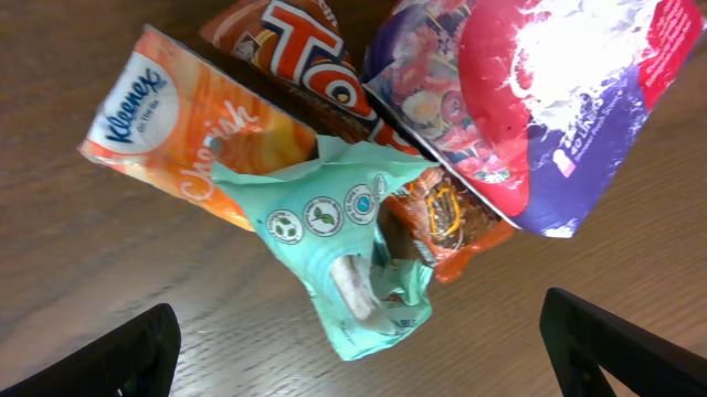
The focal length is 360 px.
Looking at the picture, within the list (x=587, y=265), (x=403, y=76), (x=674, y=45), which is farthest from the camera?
(x=587, y=265)

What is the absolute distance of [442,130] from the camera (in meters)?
0.140

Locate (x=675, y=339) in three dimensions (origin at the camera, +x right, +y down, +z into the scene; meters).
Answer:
(0.249, 0.109, 0.272)

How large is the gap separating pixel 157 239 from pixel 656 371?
0.173 metres

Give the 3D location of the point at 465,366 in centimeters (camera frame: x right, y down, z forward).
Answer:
(7.1, 10.5, 22.1)

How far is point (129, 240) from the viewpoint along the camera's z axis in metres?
0.159

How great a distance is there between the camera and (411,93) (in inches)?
5.28

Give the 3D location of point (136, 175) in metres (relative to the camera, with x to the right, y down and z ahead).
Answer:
(-0.081, -0.008, 0.135)

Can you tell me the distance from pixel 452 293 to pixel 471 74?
0.426 feet

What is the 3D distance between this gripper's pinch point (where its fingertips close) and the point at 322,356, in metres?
0.112

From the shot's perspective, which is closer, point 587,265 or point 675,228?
point 587,265

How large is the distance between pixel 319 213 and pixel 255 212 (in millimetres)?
24

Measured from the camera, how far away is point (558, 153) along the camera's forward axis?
5.79 inches

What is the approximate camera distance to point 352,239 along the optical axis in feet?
0.436

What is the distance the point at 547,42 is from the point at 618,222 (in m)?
0.169

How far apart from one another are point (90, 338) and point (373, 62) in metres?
0.173

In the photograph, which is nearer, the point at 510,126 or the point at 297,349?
the point at 510,126

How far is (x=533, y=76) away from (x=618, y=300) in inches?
8.02

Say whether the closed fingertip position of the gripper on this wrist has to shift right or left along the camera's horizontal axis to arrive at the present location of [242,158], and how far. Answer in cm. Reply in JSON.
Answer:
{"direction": "left", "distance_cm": 4.1}

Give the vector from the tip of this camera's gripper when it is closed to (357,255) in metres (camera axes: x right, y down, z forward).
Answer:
(0.003, -0.013, 0.042)

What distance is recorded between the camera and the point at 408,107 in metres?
0.136

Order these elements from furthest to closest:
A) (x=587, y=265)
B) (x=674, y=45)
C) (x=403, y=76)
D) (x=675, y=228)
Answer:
(x=675, y=228)
(x=587, y=265)
(x=674, y=45)
(x=403, y=76)

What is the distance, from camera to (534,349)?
0.235m

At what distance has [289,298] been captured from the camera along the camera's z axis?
0.184 m

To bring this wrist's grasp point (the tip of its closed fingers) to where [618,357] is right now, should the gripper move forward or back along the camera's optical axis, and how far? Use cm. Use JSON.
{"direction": "back", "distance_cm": 2.6}

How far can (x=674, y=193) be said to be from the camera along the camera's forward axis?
0.254 meters

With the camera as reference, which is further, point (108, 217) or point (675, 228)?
point (675, 228)
